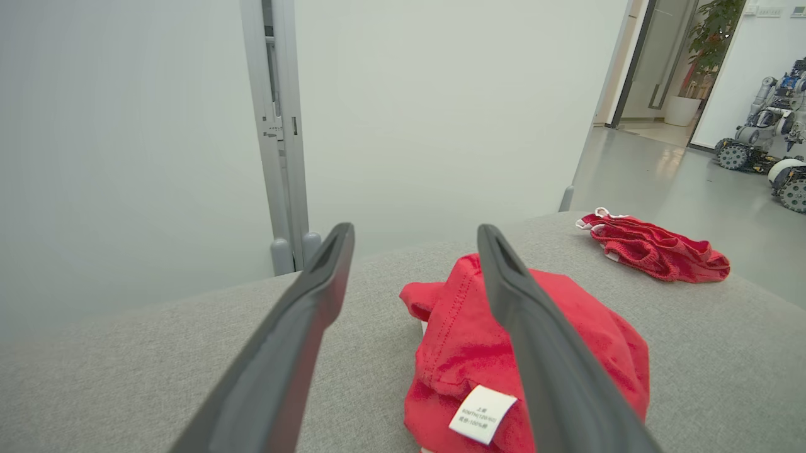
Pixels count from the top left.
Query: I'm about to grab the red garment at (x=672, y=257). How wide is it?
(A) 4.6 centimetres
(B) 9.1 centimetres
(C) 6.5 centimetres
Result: C
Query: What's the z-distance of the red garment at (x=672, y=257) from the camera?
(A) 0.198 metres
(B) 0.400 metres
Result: B
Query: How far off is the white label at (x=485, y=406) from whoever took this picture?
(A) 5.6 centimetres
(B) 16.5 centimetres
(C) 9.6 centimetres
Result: B
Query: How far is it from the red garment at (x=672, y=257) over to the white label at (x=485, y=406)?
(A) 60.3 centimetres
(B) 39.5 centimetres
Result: B
